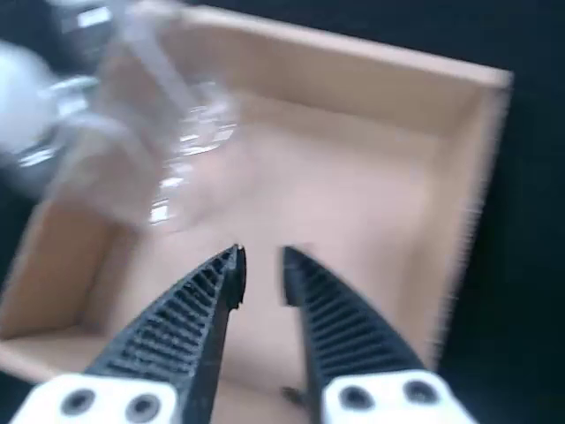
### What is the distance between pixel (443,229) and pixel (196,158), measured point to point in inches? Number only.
4.9

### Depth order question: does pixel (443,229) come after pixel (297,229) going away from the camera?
no

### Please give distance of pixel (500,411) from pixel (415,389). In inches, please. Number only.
4.9

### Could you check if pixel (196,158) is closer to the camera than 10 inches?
yes

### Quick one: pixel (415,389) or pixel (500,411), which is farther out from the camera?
pixel (500,411)

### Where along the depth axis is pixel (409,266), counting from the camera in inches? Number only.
7.2

